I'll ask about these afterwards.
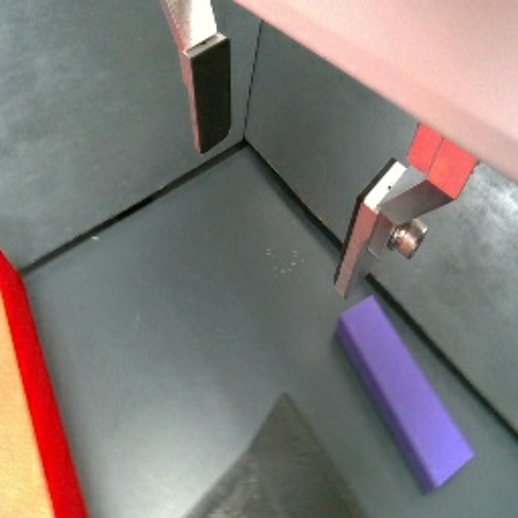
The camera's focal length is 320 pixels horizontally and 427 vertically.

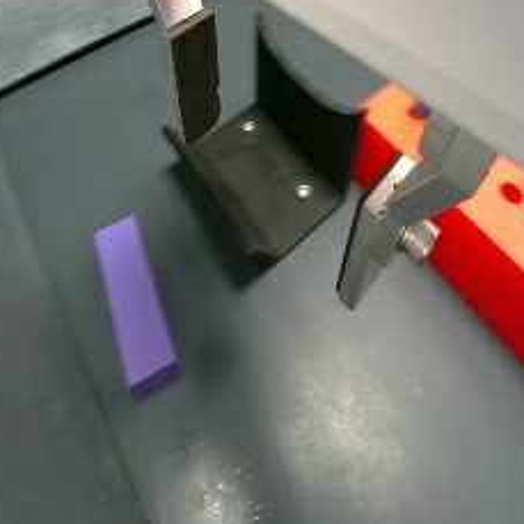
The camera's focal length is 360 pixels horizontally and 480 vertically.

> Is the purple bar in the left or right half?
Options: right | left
left
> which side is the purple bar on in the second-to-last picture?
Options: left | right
right
